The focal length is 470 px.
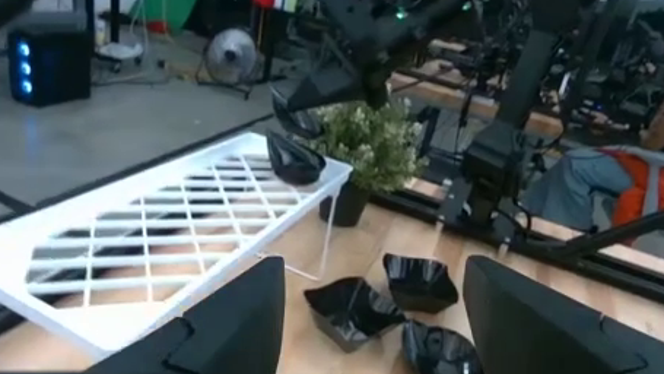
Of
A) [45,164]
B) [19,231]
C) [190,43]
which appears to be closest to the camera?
[19,231]

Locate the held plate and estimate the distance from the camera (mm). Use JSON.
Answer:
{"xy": [298, 123], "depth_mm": 489}

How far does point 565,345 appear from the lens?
0.067 meters

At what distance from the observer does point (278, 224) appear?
389mm

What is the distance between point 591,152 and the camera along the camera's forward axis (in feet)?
6.813

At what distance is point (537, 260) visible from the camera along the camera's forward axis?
71.3cm

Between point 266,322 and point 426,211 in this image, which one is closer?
point 266,322

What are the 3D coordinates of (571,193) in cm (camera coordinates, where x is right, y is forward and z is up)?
(106.8, 209.4, -3.0)

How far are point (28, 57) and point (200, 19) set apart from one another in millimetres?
2102

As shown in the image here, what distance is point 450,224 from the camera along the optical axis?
0.737m

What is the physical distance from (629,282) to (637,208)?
1.485 meters

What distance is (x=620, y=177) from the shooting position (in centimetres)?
197.4

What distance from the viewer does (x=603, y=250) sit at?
2.443 feet

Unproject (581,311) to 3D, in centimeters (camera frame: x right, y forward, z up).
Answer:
(4.1, 7.6, -2.0)

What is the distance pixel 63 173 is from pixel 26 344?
229.7 cm

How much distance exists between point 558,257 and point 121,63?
4319mm

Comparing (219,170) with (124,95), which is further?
(124,95)

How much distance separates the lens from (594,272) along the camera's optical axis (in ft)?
2.260
